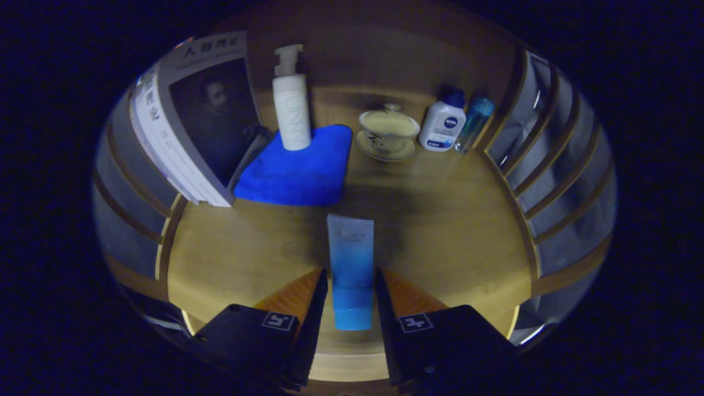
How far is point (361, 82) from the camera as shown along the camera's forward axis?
192 millimetres

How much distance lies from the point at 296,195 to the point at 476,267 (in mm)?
217

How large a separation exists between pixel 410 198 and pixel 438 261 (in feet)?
0.285

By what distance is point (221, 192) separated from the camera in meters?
0.164

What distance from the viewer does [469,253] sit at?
15.9 cm

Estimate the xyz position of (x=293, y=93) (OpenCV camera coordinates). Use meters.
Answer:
(-0.076, -0.149, 0.164)

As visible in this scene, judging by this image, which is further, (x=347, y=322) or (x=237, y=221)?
(x=237, y=221)

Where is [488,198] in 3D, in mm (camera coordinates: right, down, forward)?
(192, -5, 207)

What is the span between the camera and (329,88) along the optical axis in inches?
7.88

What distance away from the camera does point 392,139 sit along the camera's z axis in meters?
0.204

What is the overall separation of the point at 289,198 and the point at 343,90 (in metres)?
0.187

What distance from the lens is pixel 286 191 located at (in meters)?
0.179

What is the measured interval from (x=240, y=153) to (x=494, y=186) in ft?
1.281

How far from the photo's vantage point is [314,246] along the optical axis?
158 mm

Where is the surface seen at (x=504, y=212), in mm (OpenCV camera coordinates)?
(218, 20, 194)

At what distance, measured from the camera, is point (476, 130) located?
8.87 inches

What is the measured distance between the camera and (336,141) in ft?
0.755

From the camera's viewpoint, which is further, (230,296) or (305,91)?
(305,91)

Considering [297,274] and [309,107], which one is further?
[309,107]

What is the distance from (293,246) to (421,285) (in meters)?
0.127

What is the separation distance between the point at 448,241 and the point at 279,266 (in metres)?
0.172

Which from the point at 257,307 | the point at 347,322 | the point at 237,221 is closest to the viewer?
the point at 257,307

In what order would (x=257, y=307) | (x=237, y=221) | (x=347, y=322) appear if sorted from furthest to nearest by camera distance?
(x=237, y=221) > (x=347, y=322) > (x=257, y=307)
